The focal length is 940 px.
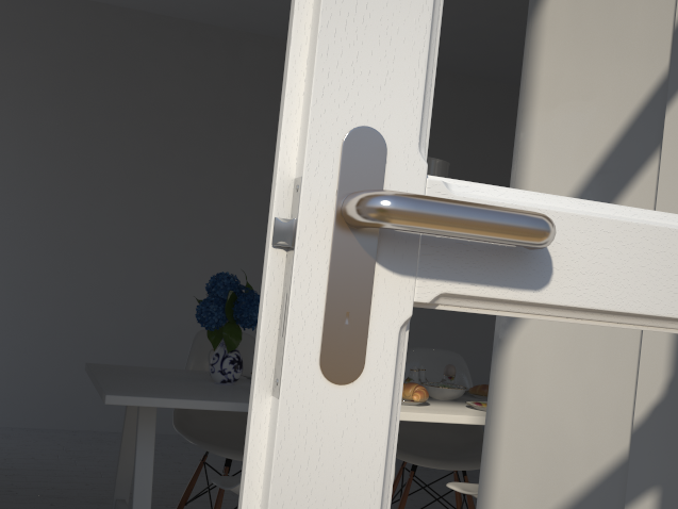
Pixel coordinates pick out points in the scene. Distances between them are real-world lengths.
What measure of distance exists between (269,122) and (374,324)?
5404 millimetres

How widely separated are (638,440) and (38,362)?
4.91m

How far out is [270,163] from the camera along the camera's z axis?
611cm

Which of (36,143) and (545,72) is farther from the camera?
(36,143)

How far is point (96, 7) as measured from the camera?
227 inches

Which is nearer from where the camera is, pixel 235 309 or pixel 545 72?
pixel 545 72

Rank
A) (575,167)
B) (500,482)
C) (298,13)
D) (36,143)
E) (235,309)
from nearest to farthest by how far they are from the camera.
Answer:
(298,13)
(575,167)
(500,482)
(235,309)
(36,143)

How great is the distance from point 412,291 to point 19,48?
534 centimetres

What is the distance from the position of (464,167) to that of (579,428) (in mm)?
5148

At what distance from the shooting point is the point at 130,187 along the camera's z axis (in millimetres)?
5833

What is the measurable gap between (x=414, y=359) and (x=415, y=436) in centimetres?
32

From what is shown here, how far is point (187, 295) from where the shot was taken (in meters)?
5.94

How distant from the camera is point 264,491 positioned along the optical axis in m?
0.79

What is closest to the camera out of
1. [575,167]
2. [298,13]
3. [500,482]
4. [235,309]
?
[298,13]

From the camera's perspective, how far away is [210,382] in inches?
119

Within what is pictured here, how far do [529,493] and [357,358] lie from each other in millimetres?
936

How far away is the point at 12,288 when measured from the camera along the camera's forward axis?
562 cm

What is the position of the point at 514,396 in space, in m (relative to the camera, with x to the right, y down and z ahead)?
(0.32, 0.26, 1.70)

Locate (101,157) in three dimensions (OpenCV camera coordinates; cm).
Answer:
(-143, -59, 578)

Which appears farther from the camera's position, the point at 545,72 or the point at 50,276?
the point at 50,276

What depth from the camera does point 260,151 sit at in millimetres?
6089

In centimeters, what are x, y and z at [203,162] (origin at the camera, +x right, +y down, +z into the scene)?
(-84, -57, 598)

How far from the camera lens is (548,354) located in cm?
161
